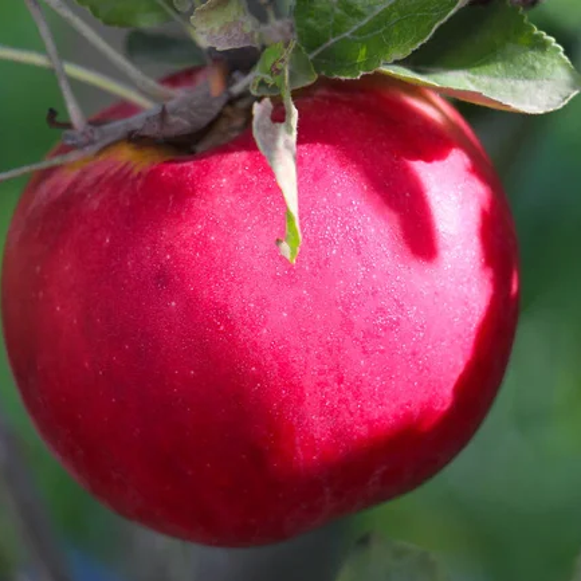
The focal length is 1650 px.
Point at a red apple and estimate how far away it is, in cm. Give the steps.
Location: (267, 332)
Opposite edges: (22, 392), (513, 239)
Apparent span = sqrt((513 - 22)^2 + (392 - 239)^2) = 514 px
Actual span: about 7.8 cm
Depth = focal length * actual span / apparent span = 1650 * 7.8 / 514 = 25.0 cm
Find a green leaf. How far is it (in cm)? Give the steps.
Location: (282, 148)
Opposite edges: (274, 46), (290, 260)
Apparent span = sqrt((290 - 274)^2 + (260 - 46)^2) = 215 px
Actual span: about 2.9 cm
Depth = focal length * actual span / apparent span = 1650 * 2.9 / 215 = 22.3 cm
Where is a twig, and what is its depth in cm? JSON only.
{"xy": [10, 55], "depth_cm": 26.5}
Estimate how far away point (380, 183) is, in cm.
24.7
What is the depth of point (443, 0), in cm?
23.5
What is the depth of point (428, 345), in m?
0.249
